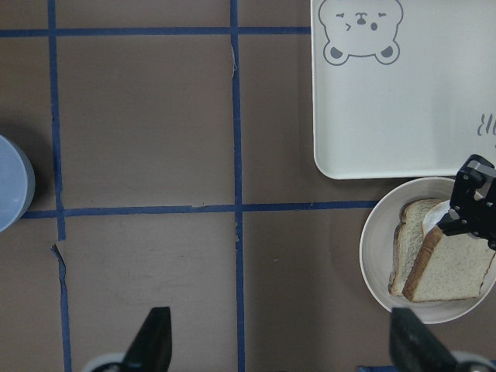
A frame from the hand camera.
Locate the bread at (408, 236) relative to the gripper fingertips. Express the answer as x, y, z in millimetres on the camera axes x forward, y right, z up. (328, 203, -10)
